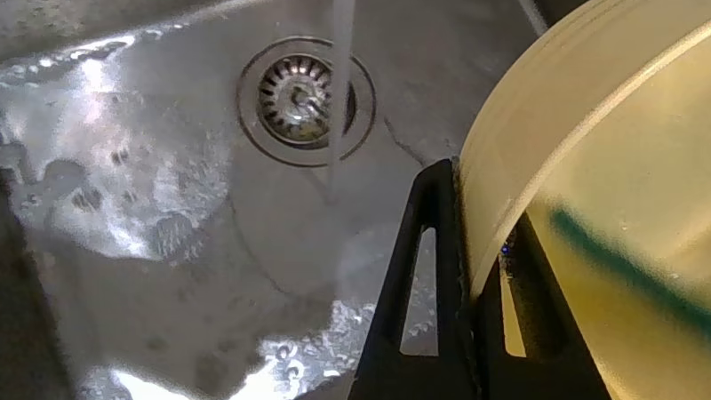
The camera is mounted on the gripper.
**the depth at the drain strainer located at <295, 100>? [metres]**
Depth: 0.532 m.

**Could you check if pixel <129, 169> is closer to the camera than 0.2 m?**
Nope

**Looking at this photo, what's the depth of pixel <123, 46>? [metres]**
Looks like 0.517 m.

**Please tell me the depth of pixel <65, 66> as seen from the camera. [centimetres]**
It's roughly 50.6 cm from the lens.

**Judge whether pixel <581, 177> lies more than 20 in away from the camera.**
Nope

